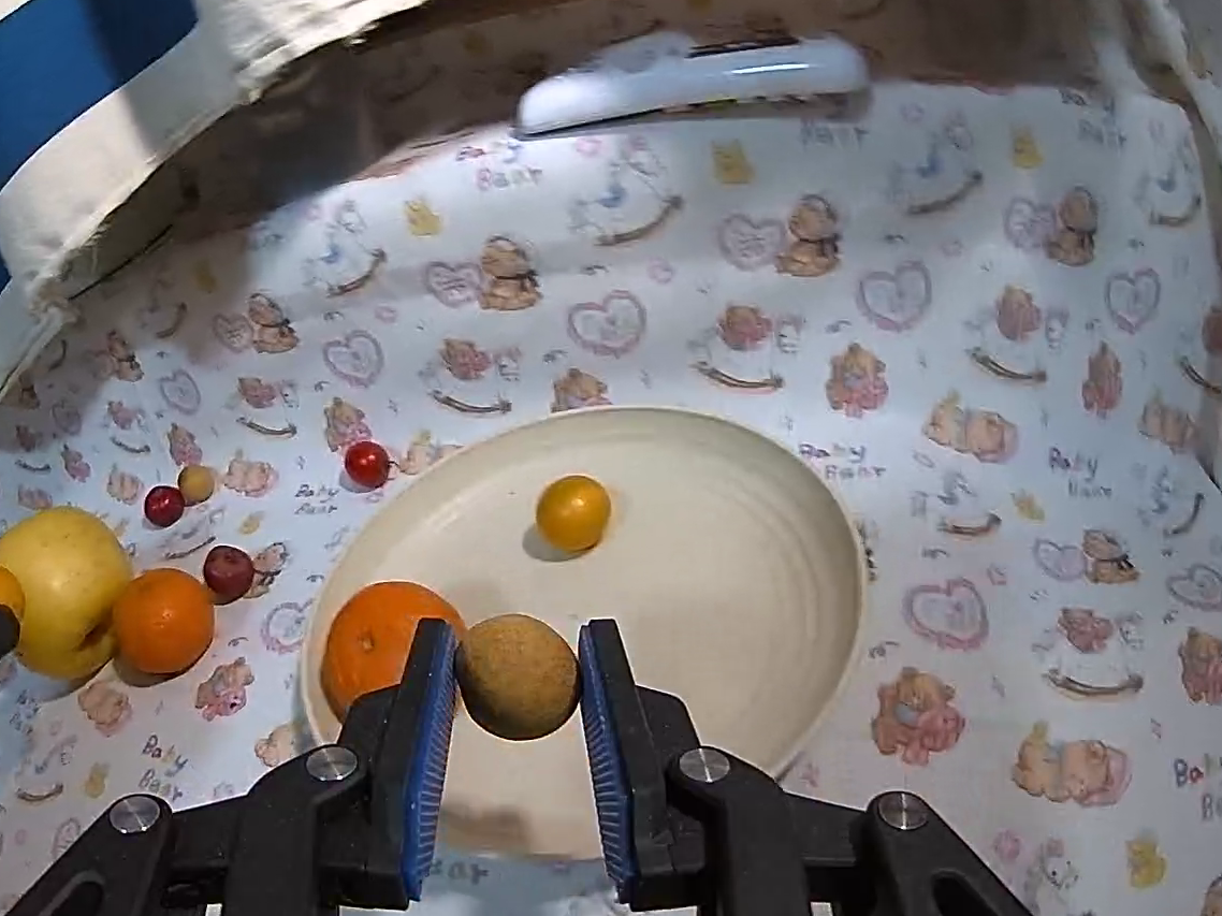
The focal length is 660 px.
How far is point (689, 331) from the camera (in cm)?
28.3
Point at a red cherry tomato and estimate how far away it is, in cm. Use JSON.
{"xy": [364, 458], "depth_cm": 33.6}
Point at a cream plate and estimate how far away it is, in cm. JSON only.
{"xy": [728, 560], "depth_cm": 23.1}
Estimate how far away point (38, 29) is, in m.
0.176
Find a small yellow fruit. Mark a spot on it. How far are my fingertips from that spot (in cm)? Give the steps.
Where the fingertips would meet: pixel (522, 649), depth ~ 12.9 cm
Small yellow fruit: pixel (572, 511), depth ~ 24.6 cm
Forward = object depth - fingertip depth = 24.6 - 12.9 = 11.7 cm
Right of the fingertips ~ 2.0 cm
Down from the fingertips ~ -2.0 cm
Straight-line distance = sqrt(forward**2 + right**2 + down**2) = sqrt(11.7**2 + 2.0**2 + (-2.0)**2) = 12.0 cm
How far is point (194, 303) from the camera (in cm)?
32.8
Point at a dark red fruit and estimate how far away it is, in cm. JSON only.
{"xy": [227, 569], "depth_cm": 29.5}
